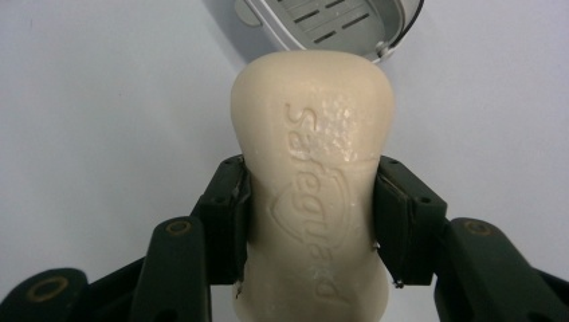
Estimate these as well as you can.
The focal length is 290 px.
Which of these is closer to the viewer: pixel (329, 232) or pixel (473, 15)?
Of pixel (329, 232) and pixel (473, 15), the camera is closer to pixel (329, 232).
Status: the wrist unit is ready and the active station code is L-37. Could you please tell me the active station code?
The active station code is L-37.
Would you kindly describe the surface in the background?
It is a plain, pale white or light grey surface.
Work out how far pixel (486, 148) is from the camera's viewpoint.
In camera coordinates, pixel (486, 148) has a depth of 0.208 m.
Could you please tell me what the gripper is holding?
A cream-coloured bar of soap
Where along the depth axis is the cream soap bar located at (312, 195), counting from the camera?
Along the camera's viewing axis, the cream soap bar located at (312, 195) is 0.081 m out.
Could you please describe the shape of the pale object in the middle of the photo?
Rounded, with a narrower waist
